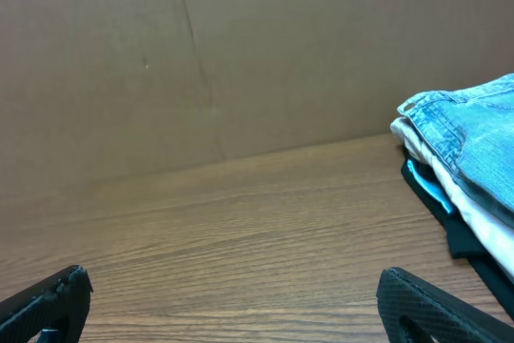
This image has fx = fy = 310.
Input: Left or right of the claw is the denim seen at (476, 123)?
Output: Right.
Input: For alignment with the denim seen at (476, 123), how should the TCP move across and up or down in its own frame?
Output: 0.280m to the right / 0.026m down.
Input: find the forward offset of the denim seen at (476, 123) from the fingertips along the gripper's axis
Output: ~0.275m.
